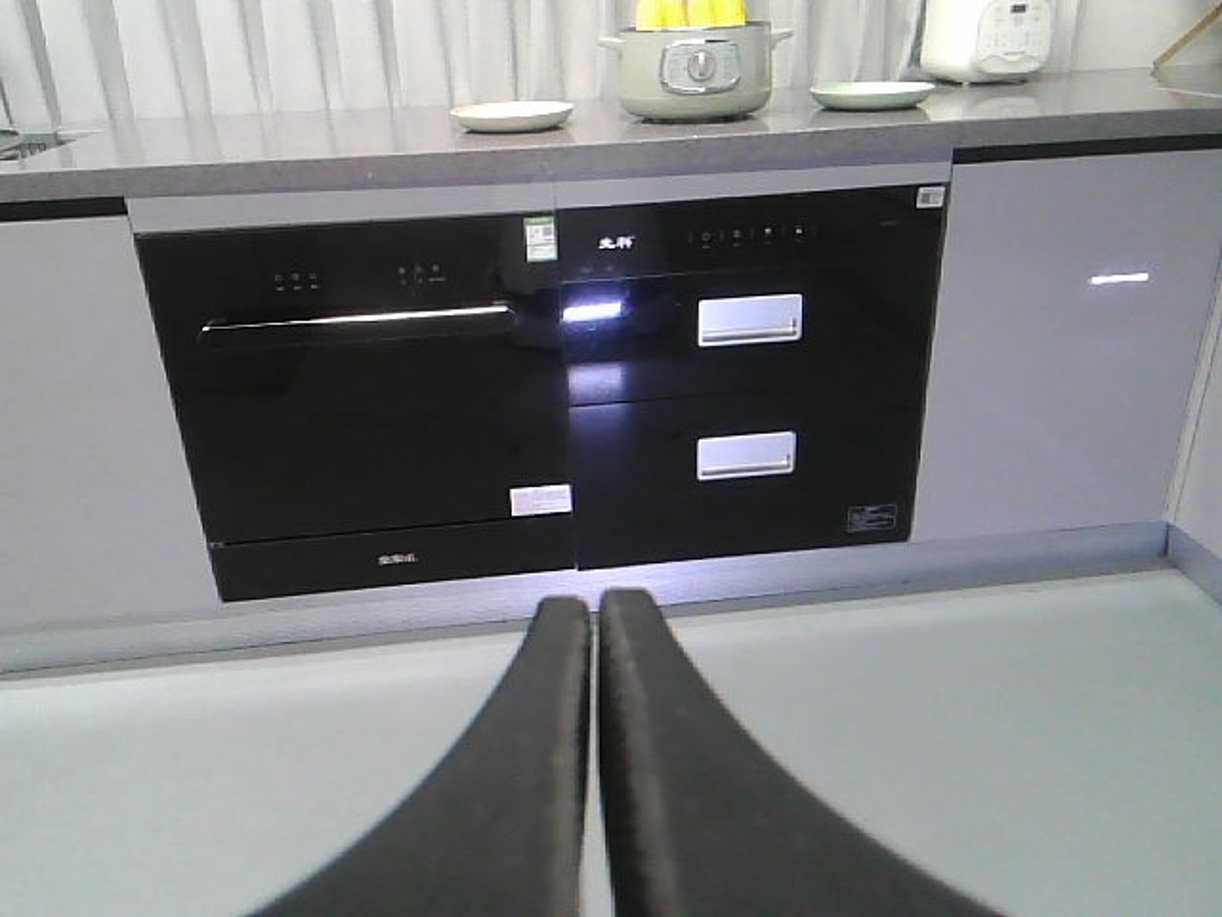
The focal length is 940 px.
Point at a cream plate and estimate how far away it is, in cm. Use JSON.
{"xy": [854, 96], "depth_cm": 146.2}
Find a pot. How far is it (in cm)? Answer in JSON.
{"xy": [680, 75], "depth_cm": 139.0}
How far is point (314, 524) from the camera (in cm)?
155.4
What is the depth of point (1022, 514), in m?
1.654
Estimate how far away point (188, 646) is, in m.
1.662
